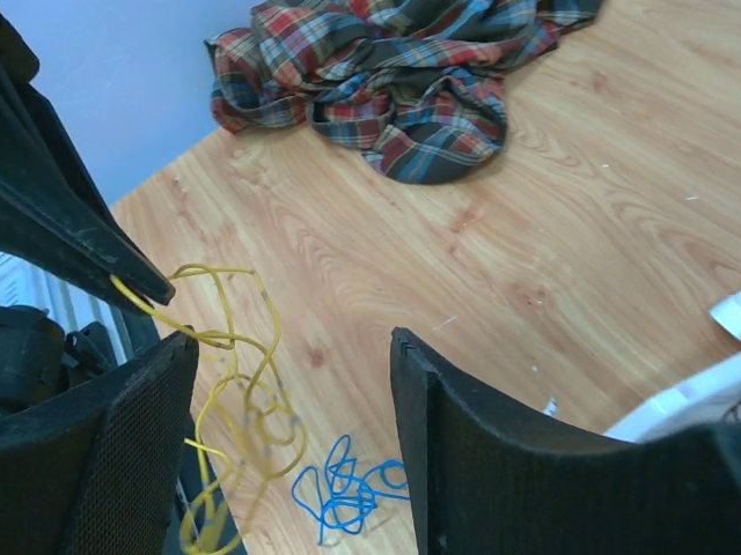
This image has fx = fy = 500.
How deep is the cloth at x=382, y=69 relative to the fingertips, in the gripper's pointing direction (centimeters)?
The cloth is 35.5 cm ahead.
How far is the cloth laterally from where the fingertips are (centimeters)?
Something like 6.6 cm to the right.
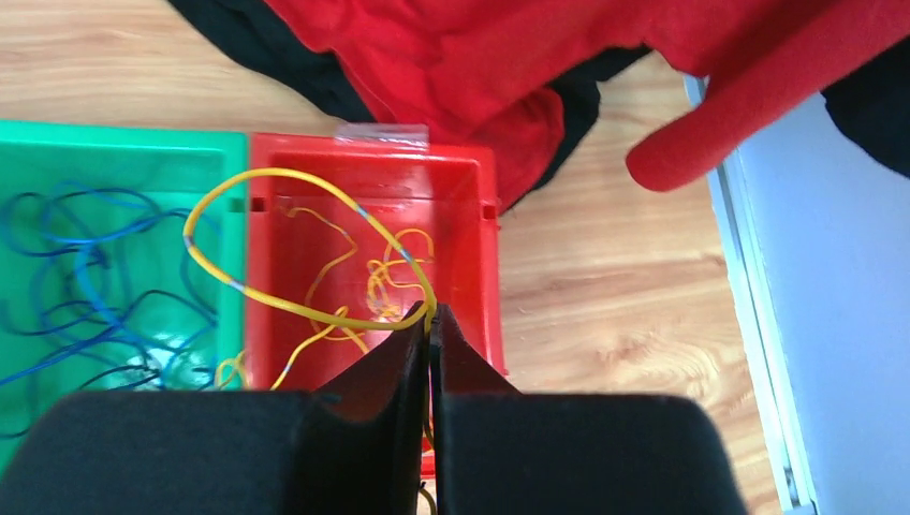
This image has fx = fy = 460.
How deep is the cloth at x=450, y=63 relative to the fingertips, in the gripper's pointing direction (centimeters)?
The cloth at x=450, y=63 is 17.6 cm ahead.
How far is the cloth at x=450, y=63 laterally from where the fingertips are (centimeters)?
Something like 0.5 cm to the right.
